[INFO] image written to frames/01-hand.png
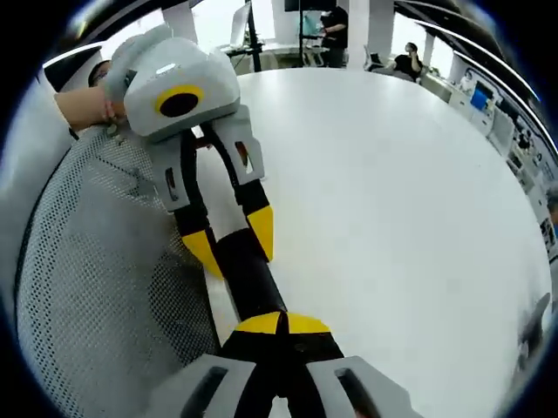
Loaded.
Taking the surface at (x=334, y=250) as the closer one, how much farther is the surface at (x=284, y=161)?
Approx. 67 millimeters.

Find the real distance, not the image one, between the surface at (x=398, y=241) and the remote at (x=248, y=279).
Approx. 157 millimeters.

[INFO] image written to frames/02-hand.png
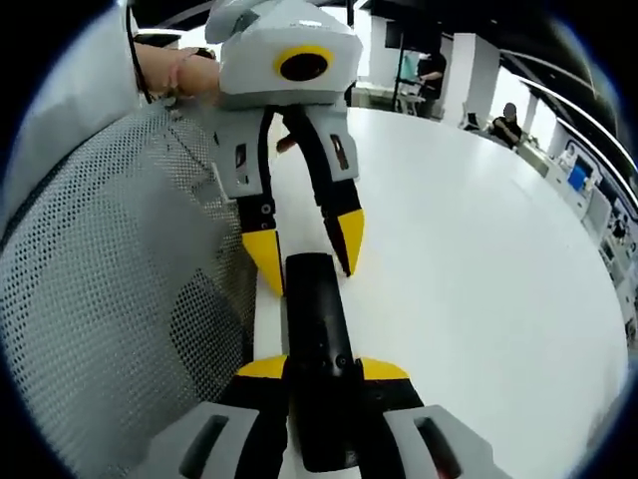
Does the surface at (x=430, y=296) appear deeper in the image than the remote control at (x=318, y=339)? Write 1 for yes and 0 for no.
1

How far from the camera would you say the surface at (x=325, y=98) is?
Approx. 104 millimeters.

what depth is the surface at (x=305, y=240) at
Approx. 193 millimeters.

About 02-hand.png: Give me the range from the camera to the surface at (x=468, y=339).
Approx. 130 millimeters.

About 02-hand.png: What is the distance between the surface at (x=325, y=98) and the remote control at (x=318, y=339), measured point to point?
Approx. 148 millimeters.

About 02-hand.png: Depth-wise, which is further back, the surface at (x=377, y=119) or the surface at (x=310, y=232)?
The surface at (x=377, y=119).

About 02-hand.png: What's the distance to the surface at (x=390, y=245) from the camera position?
Approx. 193 millimeters.

